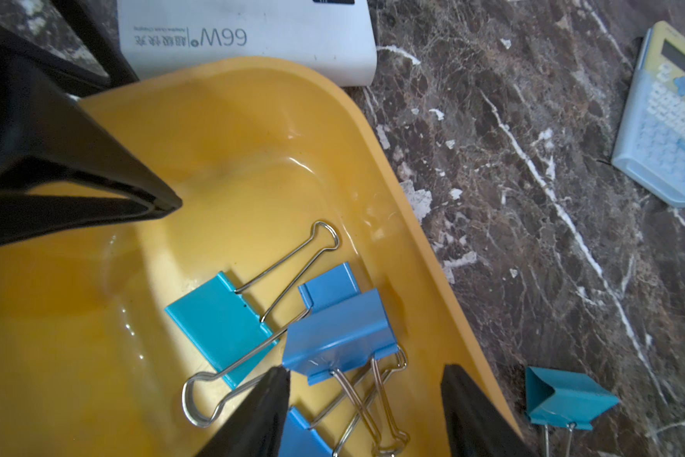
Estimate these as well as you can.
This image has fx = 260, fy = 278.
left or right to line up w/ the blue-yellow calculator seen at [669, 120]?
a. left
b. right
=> b
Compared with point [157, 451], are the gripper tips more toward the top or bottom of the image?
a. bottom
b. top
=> b
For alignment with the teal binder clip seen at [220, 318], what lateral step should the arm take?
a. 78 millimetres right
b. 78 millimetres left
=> b
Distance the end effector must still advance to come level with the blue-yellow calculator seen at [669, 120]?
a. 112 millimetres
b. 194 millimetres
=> b
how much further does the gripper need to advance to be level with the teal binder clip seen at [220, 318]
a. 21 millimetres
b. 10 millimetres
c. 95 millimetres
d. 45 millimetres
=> d
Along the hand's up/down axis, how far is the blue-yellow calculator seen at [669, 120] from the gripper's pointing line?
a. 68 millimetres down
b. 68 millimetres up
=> b
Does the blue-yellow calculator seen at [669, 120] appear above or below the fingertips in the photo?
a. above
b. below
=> a
